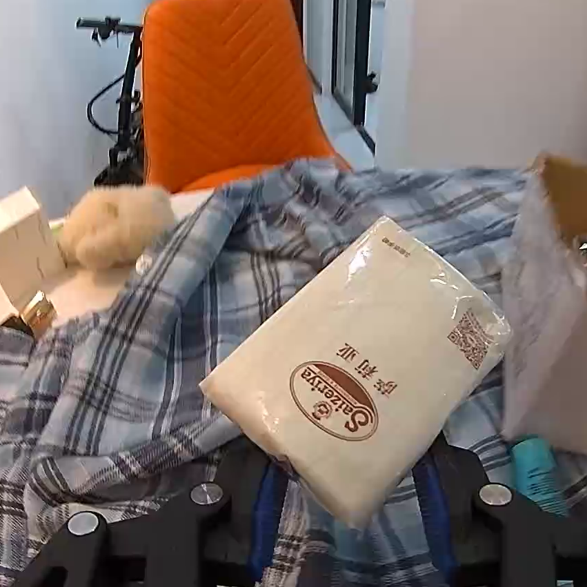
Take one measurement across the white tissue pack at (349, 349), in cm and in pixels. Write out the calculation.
True span ≈ 4.9 cm
Edges: (293, 297), (439, 432)
Span in the image = √((439 − 293)² + (432 − 297)²) = 199 px
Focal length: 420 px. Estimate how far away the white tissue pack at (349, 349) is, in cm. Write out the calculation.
Depth = focal length × true span ÷ span in the image = 420 × 4.9 ÷ 199 = 10.3 cm
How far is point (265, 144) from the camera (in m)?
0.925
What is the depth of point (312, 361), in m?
0.097
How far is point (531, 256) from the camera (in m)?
0.196
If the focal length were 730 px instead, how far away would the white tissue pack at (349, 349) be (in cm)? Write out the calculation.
Depth = focal length × true span ÷ span in the image = 730 × 4.9 ÷ 199 = 18.0 cm
